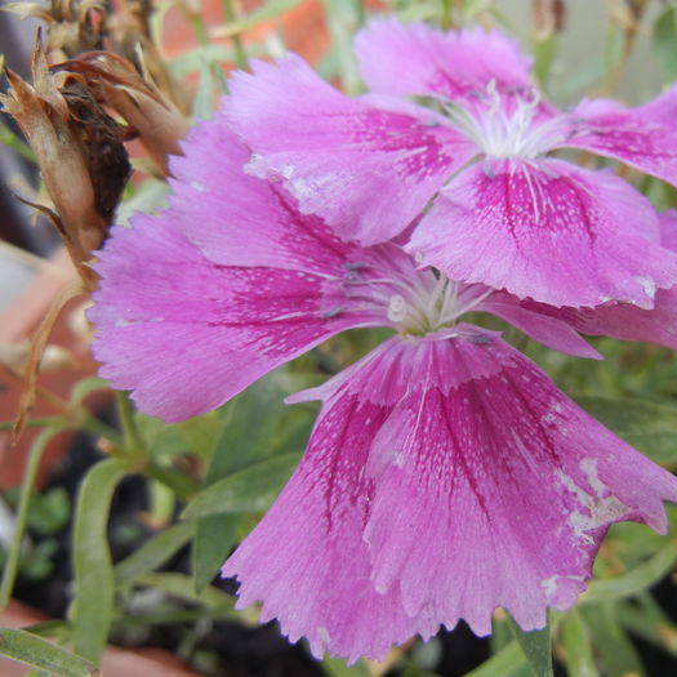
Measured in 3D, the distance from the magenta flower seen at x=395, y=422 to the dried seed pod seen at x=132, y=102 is one inch.
